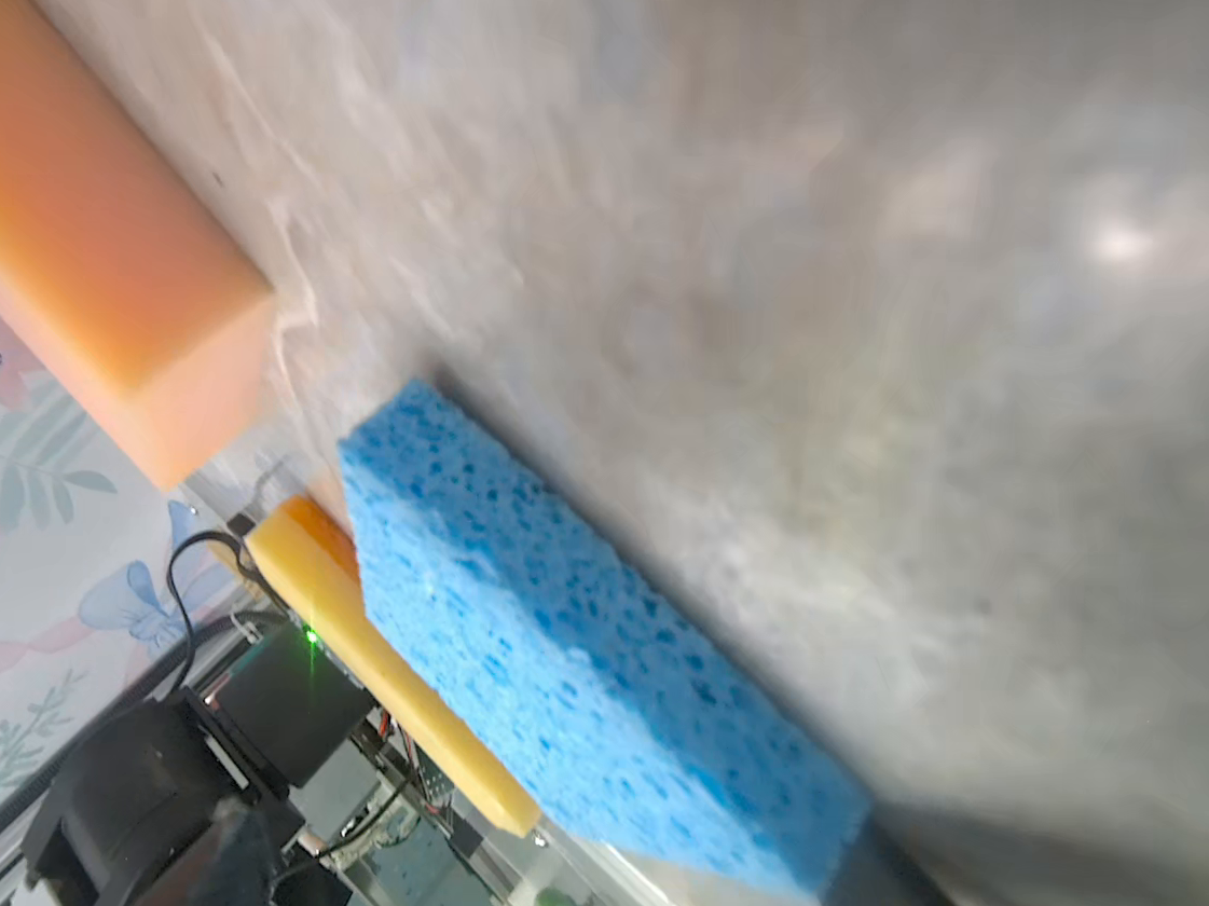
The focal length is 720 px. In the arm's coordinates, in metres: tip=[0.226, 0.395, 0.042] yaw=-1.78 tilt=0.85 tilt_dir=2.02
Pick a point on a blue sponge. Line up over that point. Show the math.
Blue sponge: at (654, 752)
Going straight down, the gripper lands at: (608, 761)
Offset right in the picture ~ 0.005 m
Offset up in the picture ~ 0.015 m
Picture right, in the arm's axes = (cos(yaw), sin(yaw)) = (cos(-1.78), sin(-1.78)) = (-0.208, -0.978)
Picture up, in the arm's axes = (-sin(yaw), cos(yaw)) = (0.978, -0.208)
Move = offset right * picture right + offset up * picture up = 0.005 * (-0.208, -0.978) + 0.015 * (0.978, -0.208) = (0.014, -0.008) m
Target = tip + move = (0.226, 0.395) + (0.014, -0.008) = (0.240, 0.387) m
Length of the move = sqrt(0.014**2 + (-0.008)**2) = 0.016 m
Lined up to begin with (within 0.02 m)? 0.016 < 0.02, so yes
